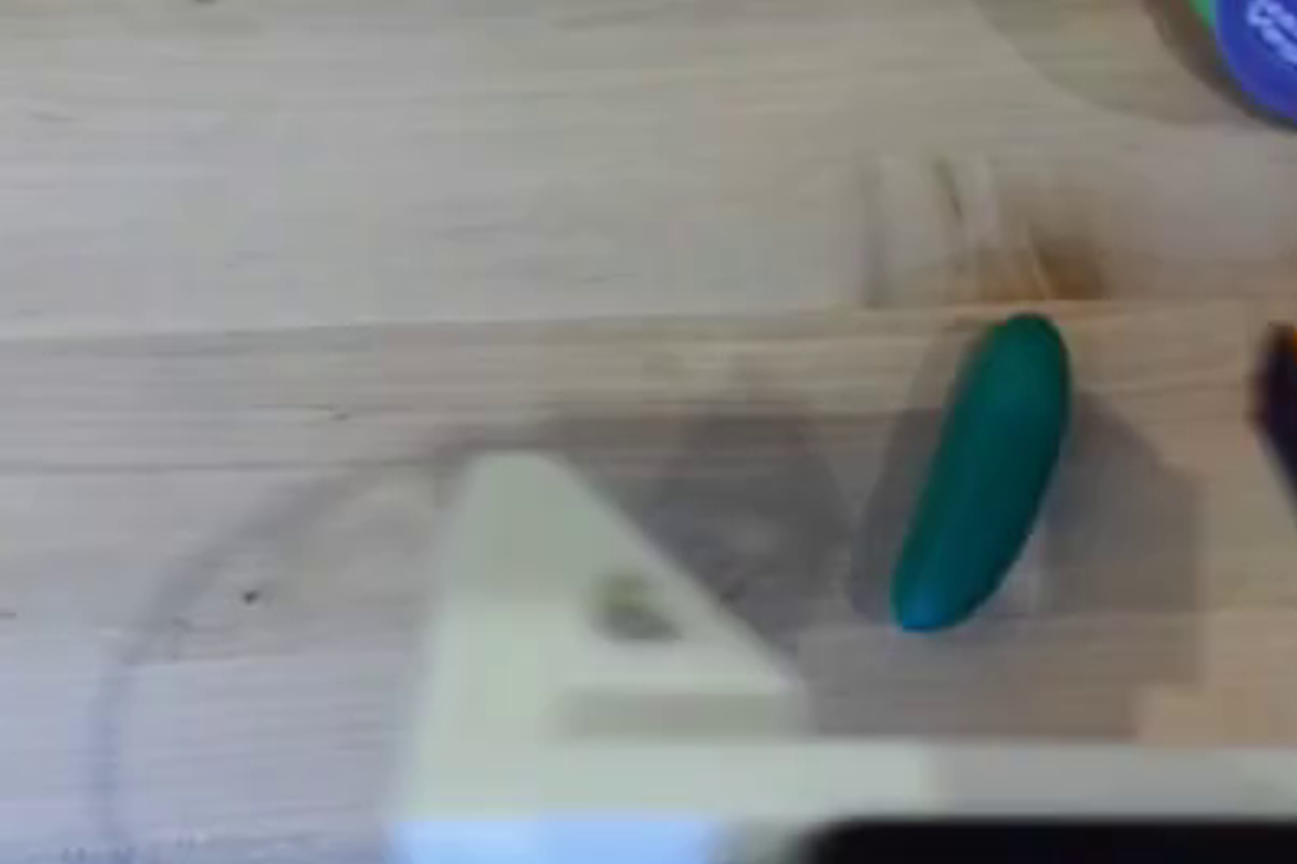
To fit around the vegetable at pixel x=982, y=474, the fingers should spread 0.029 m.
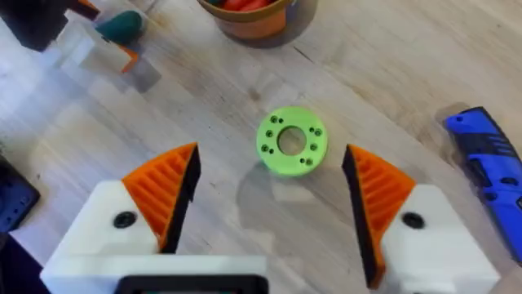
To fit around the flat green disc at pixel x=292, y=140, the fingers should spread 0.087 m.
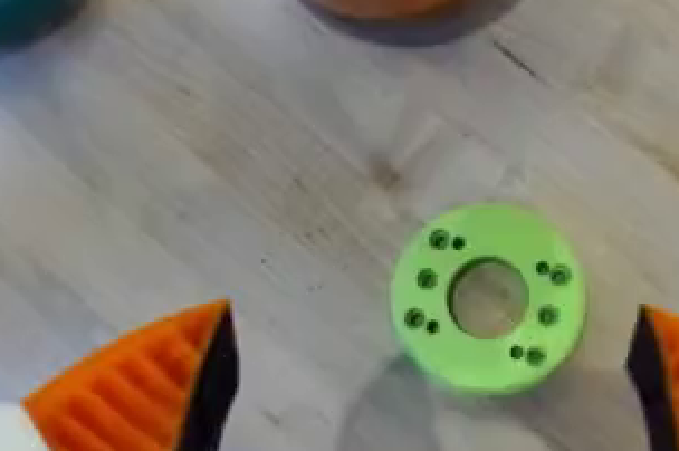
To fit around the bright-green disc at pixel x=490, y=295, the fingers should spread 0.087 m.
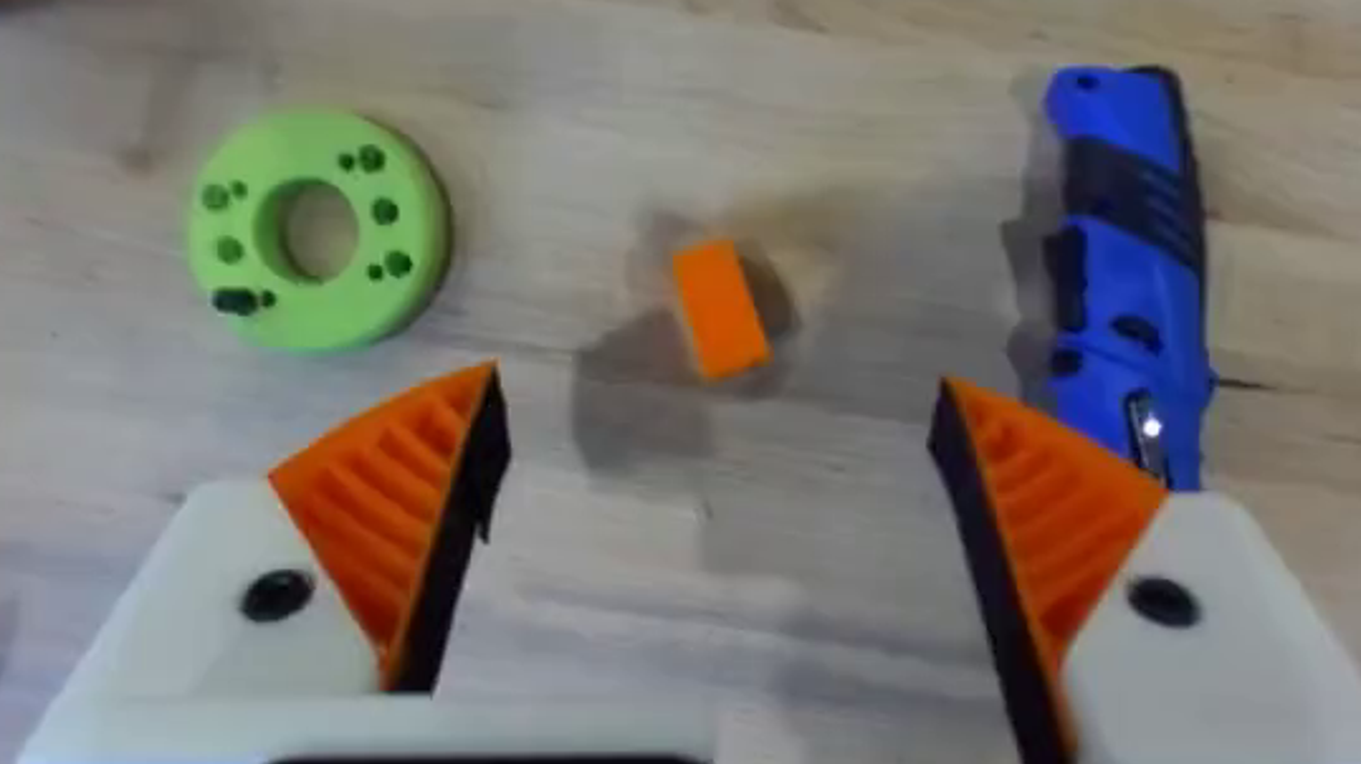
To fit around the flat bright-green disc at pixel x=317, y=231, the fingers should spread 0.092 m.
